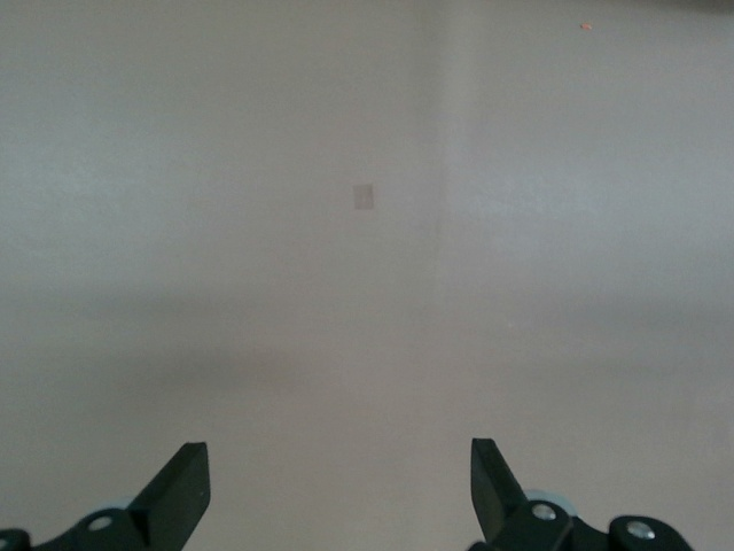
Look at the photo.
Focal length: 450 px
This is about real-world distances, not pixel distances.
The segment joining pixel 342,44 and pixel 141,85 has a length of 24 centimetres.
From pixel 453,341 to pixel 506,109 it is 29 centimetres.
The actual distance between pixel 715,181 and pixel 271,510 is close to 71 centimetres.
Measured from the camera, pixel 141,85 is 52 centimetres away.
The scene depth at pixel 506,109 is 54 centimetres.
